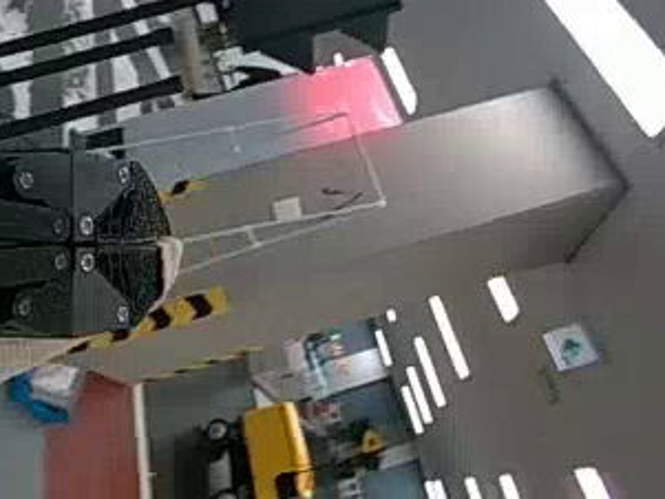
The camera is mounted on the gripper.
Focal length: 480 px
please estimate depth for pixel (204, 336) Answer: Around 2.38 m
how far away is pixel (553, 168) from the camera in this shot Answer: Around 2.23 m
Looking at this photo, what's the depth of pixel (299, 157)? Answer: Around 2.43 m
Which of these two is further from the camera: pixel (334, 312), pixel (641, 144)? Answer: Pixel (334, 312)
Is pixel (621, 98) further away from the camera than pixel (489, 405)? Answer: No
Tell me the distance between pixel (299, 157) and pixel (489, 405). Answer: Around 4.27 m
